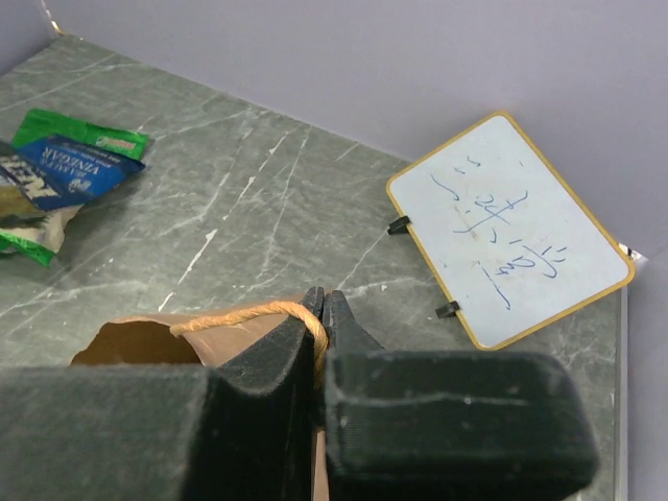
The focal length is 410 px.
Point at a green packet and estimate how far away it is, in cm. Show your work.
Location: (40, 124)
Edge pixels: (20, 127), (147, 139)
Size in the image = √((147 - 20)² + (139 - 127)²) = 128 px
Real size ≈ 19.4 cm
Distance from the camera = focal length · real size / size in the image = 410 · 19.4 / 128 = 62.1 cm
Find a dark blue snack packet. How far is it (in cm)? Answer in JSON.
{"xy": [87, 171], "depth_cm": 58.5}
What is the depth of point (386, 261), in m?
0.611
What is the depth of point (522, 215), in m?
0.554
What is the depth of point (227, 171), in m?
0.665
